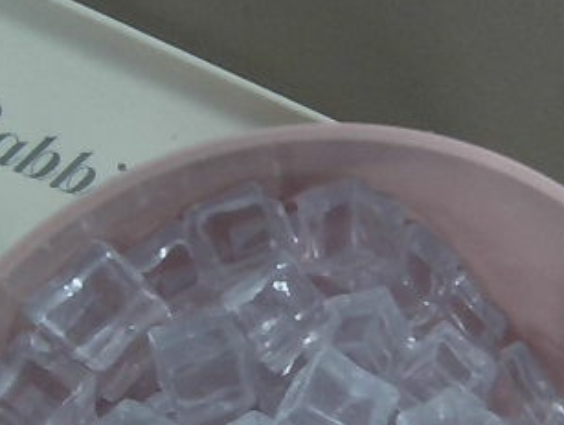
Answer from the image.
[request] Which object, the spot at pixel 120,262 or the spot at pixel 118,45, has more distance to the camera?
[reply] From the camera's viewpoint, the farther of the spot at pixel 120,262 and the spot at pixel 118,45 is the spot at pixel 118,45.
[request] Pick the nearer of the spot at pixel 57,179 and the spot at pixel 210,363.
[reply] Between the spot at pixel 57,179 and the spot at pixel 210,363, the one more in the foreground is the spot at pixel 210,363.
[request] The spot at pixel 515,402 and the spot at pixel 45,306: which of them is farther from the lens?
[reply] Looking at the spot at pixel 515,402 and the spot at pixel 45,306, the one further back is the spot at pixel 515,402.
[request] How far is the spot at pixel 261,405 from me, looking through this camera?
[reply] In camera coordinates, the spot at pixel 261,405 has a depth of 218 mm.
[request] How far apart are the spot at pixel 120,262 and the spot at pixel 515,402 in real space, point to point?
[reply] The spot at pixel 120,262 and the spot at pixel 515,402 are 117 mm apart.
